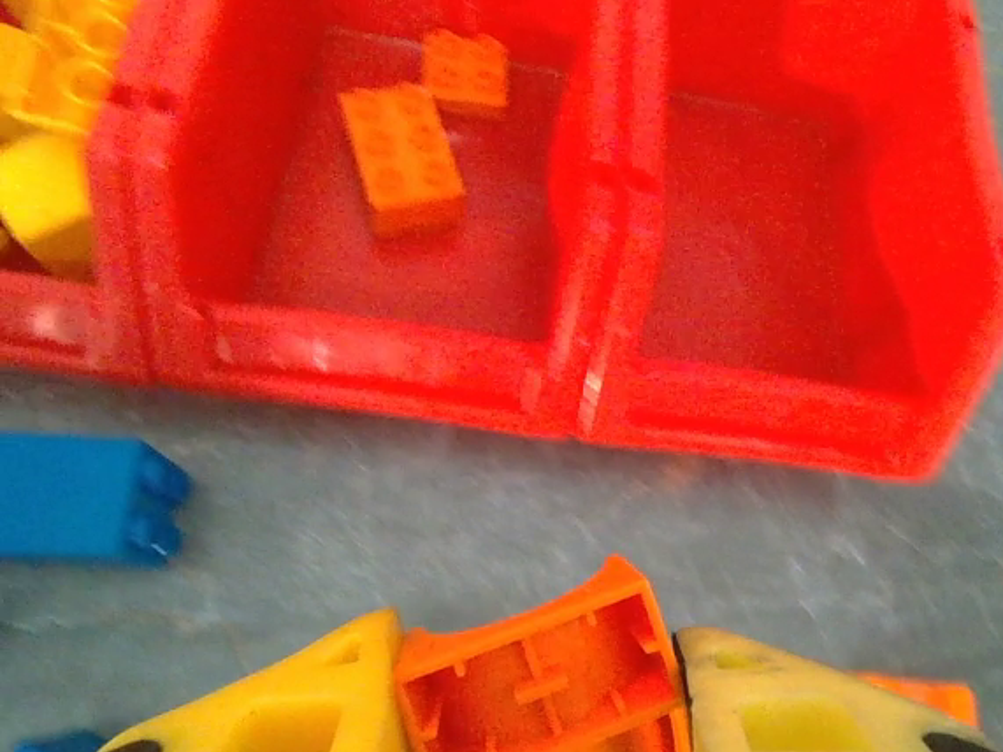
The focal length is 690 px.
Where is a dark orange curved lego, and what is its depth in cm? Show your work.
Location: (501, 700)
Opposite edges: (406, 725), (664, 627)
Span in pixels = √((664 − 406)² + (725 − 627)²) = 276 px
True span ≈ 3.1 cm
Depth = focal length × true span / span in pixels = 690 × 3.1 / 276 = 7.8 cm
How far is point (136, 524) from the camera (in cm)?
18.2
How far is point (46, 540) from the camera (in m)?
0.174
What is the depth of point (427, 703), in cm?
8.1
